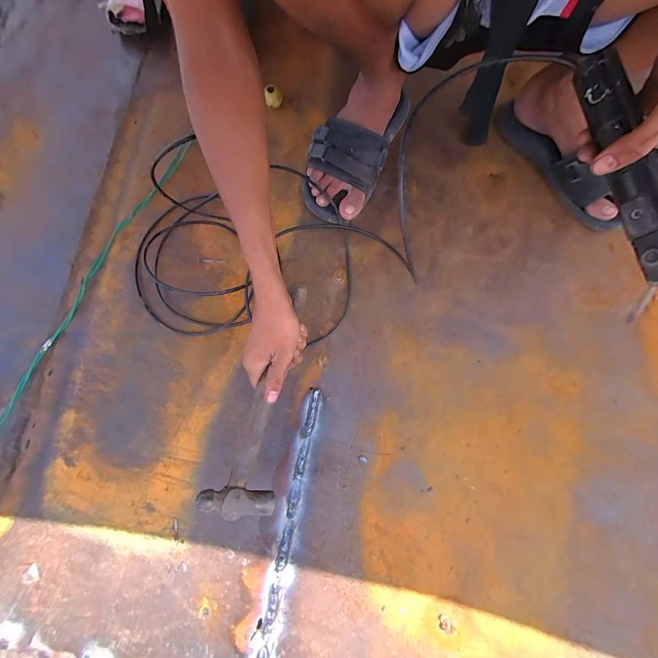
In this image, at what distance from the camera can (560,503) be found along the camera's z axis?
425mm

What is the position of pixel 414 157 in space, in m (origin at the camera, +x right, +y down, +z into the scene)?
(0.143, -0.290, 0.518)

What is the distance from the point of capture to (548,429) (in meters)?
0.443

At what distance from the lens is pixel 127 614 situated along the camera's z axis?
414 millimetres

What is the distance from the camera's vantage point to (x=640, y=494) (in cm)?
42.5

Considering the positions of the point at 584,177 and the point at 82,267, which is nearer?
the point at 584,177

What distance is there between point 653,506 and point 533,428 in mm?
180

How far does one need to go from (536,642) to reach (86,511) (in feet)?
2.076

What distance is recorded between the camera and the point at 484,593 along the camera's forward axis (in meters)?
0.413

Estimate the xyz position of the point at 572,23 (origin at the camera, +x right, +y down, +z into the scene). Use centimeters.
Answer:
(26.4, -33.1, 33.3)

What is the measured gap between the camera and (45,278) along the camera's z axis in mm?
537

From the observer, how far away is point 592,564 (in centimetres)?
41.1

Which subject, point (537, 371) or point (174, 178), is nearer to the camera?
point (537, 371)

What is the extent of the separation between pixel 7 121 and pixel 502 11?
0.795m

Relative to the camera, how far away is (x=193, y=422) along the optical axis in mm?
452

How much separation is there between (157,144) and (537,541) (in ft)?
2.806

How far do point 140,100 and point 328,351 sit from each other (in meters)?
0.565

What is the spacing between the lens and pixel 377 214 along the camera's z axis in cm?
49.8

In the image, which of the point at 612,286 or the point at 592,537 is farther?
the point at 612,286

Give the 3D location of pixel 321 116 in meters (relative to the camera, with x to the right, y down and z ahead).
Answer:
(-0.013, -0.377, 0.544)

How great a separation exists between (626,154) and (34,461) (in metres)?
0.757
